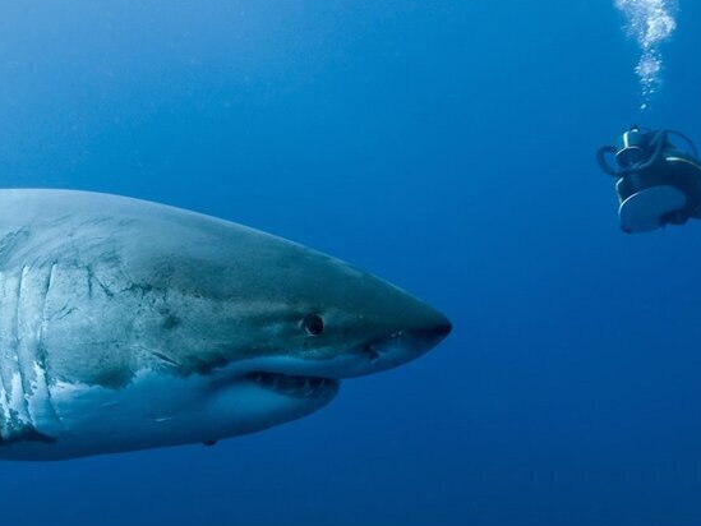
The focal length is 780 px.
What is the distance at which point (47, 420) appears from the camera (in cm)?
233

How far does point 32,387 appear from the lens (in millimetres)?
2298

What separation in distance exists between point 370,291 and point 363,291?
1.0 inches

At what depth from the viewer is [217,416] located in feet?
7.52

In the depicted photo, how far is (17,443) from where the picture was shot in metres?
2.49

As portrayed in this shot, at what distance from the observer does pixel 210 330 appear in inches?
80.9

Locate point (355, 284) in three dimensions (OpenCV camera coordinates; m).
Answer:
(0.01, 0.06, 2.13)

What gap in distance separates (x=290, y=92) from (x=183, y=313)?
4705 cm

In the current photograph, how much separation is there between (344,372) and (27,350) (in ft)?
3.31

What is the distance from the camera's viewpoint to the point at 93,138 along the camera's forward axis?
46.2 m

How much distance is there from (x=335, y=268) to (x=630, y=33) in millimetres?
47733

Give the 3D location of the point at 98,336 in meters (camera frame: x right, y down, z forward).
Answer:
(-0.73, 0.21, 2.19)

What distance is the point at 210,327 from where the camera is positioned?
2.06 m

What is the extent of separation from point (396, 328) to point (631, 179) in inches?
462

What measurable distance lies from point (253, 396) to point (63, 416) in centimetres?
62

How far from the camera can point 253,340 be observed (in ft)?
6.69

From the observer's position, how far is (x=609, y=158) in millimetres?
45603

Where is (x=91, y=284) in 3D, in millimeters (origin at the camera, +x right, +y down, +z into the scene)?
(-779, 63, 2258)
